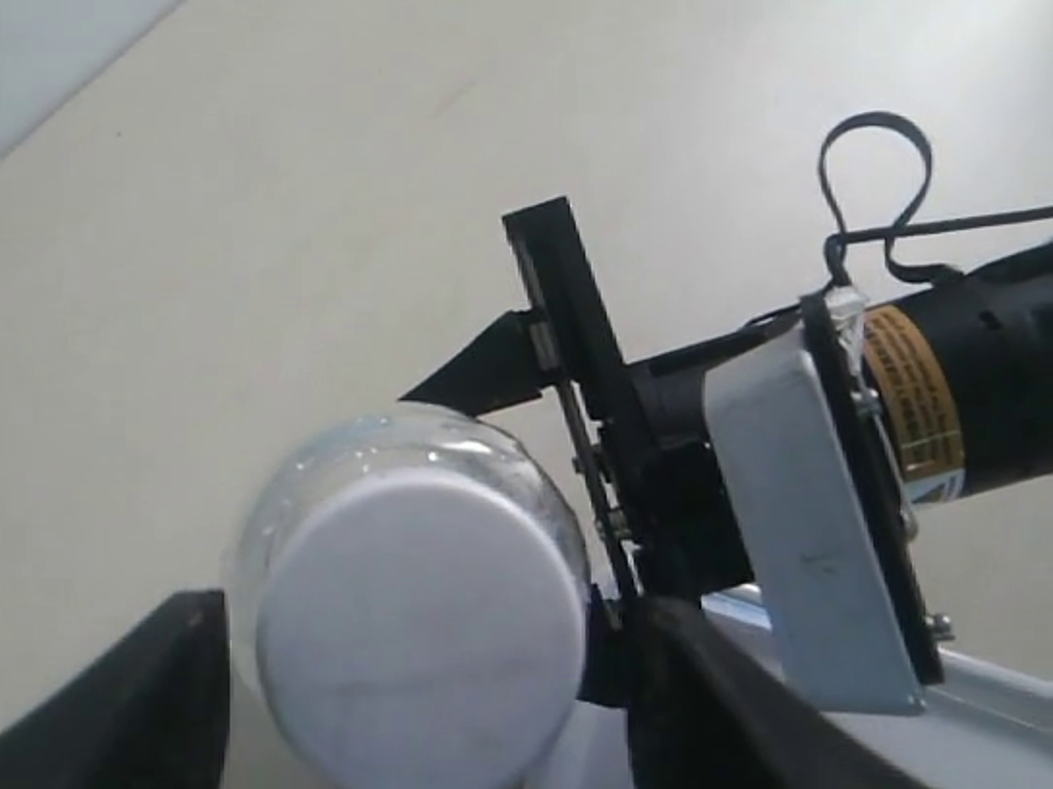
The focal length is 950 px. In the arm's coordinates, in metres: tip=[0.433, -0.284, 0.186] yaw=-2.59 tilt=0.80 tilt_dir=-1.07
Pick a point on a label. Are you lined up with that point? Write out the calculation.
Label: pixel (909, 376)
Where the gripper would land, going straight down: (443, 666)
Error right in the picture ≈ 0.120 m
Error up in the picture ≈ 0.086 m
Picture right, in the arm's axes = (cos(yaw), sin(yaw)) = (cos(-2.59), sin(-2.59)) = (-0.852, -0.524)
Picture up, in the arm's axes = (-sin(yaw), cos(yaw)) = (0.524, -0.852)
Move = error right * picture right + error up * picture up = 0.120 * (-0.852, -0.524) + 0.086 * (0.524, -0.852) = (-0.057, -0.136) m
Target = tip + move = (0.433, -0.284) + (-0.057, -0.136) = (0.376, -0.420) m
Distance to move = sqrt((-0.057)^2 + (-0.136)^2) = 0.147 m
Lined up (within 0.02 m)? 0.147 >= 0.02, so no
